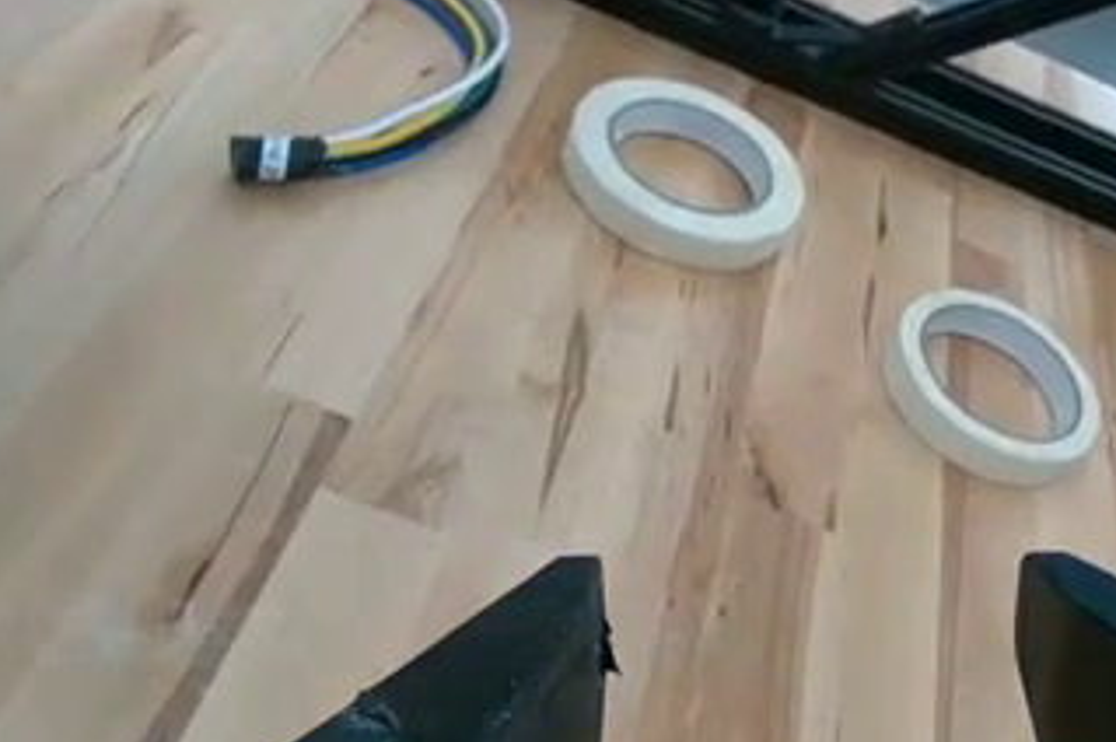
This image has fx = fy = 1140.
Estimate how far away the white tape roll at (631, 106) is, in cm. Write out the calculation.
Actual size ≈ 11.1 cm
Edges: (570, 137), (799, 213)
Size in the image = √((799 - 570)² + (213 - 137)²) = 241 px
Depth = focal length · actual size / size in the image = 1140 · 11.1 / 241 = 52.5 cm
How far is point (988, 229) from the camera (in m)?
0.614
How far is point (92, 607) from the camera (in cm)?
31.8
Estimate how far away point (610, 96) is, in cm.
53.6
